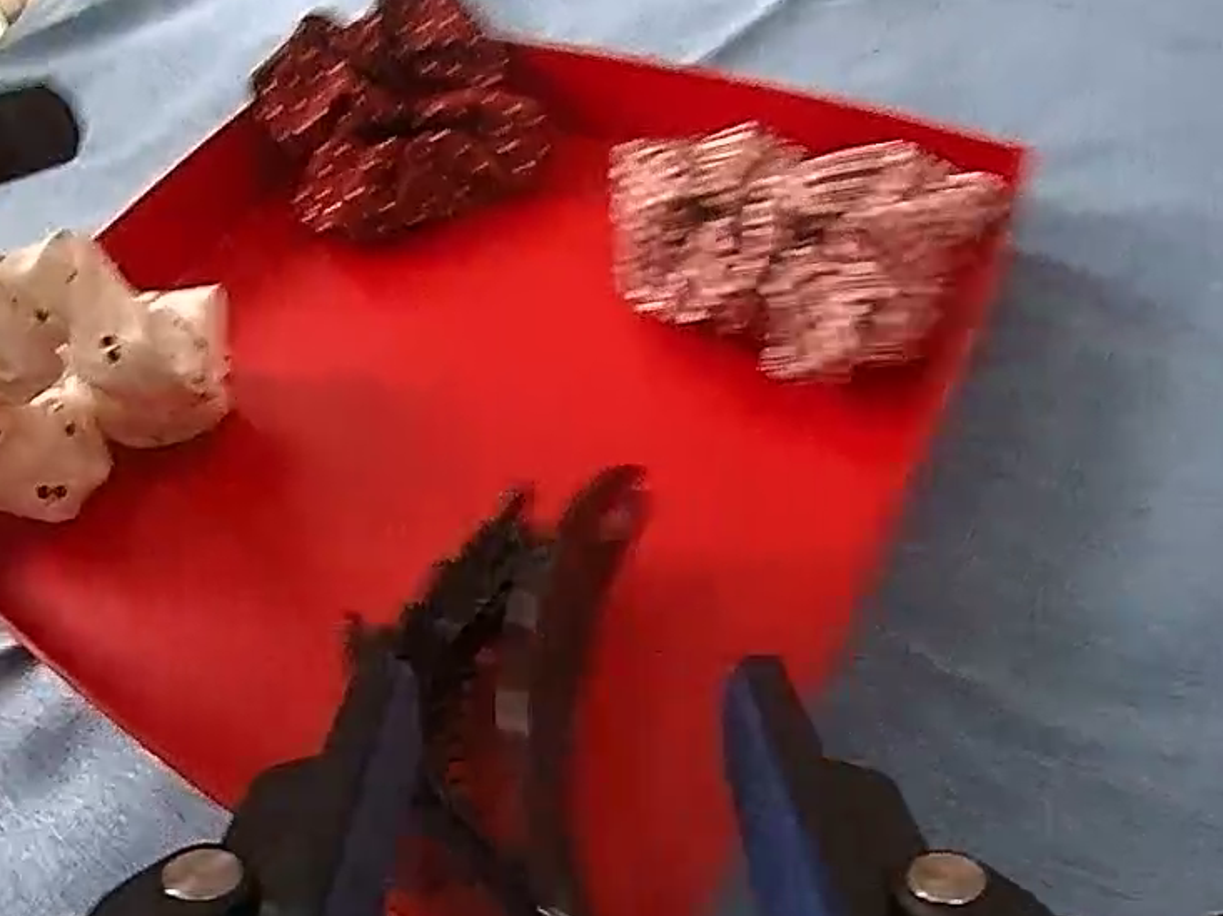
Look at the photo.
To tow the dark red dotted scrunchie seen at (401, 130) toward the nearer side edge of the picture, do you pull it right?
No.

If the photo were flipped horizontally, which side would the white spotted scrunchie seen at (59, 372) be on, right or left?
Right.

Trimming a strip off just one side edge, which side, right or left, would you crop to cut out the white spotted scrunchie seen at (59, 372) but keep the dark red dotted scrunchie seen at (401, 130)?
Left.

